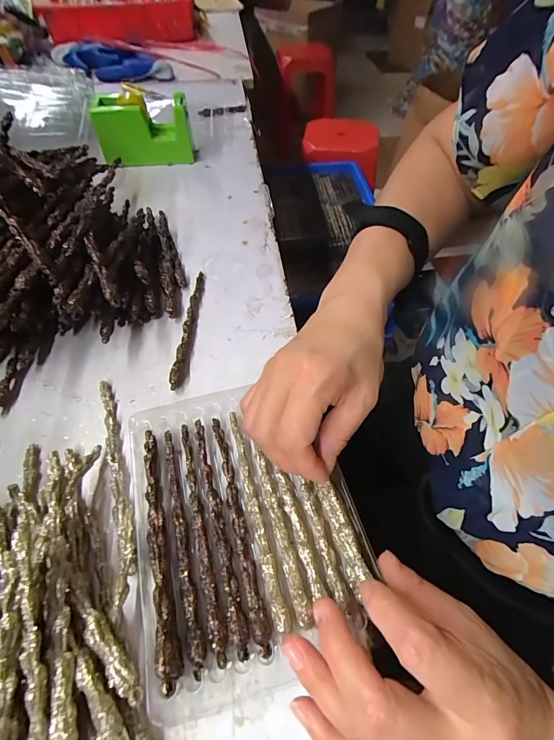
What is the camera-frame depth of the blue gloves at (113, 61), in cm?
76.5
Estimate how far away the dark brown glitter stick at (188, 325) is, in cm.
35.3
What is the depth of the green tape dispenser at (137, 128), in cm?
54.2
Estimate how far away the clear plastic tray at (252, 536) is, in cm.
24.5
